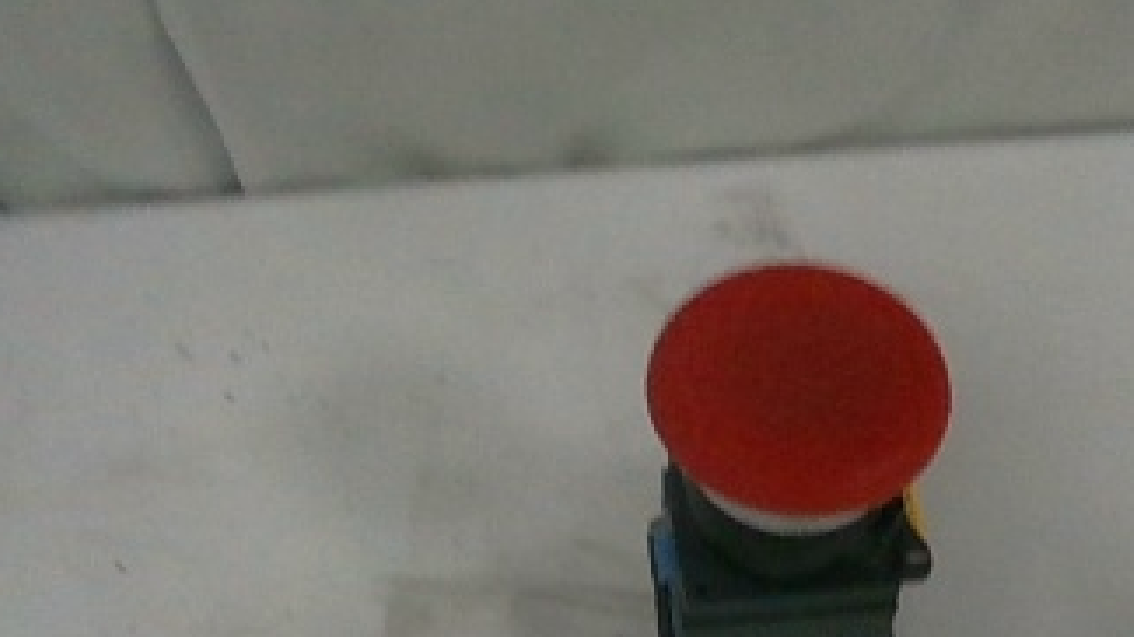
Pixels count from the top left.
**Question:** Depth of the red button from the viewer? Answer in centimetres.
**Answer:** 17.3 centimeters

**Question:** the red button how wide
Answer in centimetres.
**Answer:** 3.7 centimeters

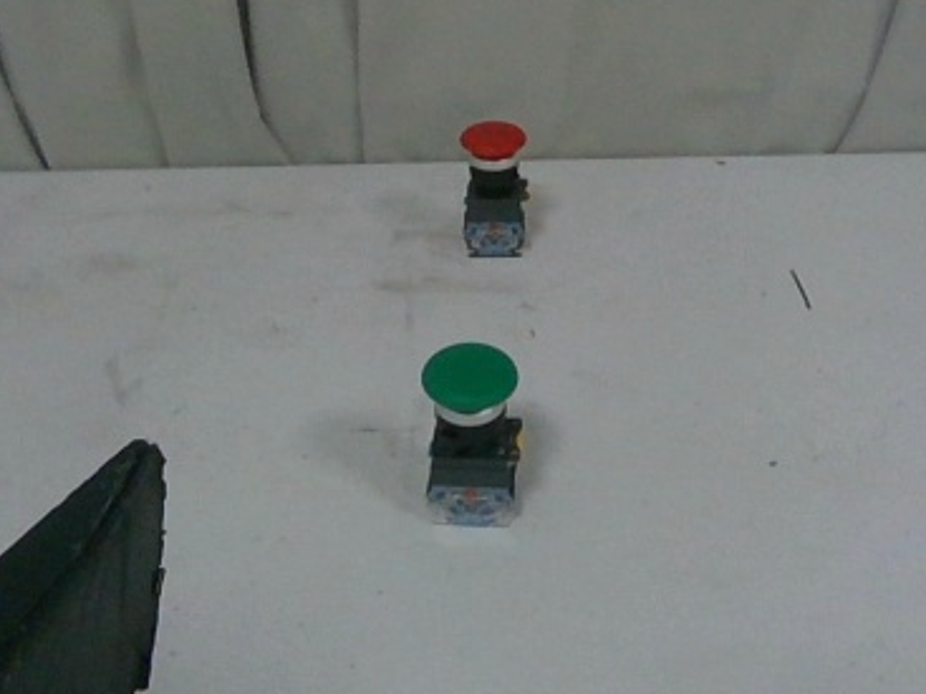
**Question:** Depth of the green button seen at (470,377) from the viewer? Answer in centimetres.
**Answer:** 39.6 centimeters

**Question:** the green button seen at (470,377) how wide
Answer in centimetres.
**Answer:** 3.7 centimeters

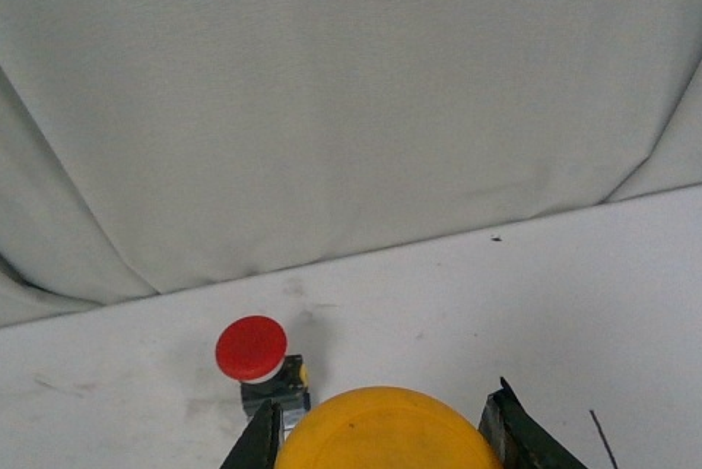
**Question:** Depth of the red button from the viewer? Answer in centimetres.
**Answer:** 29.8 centimeters

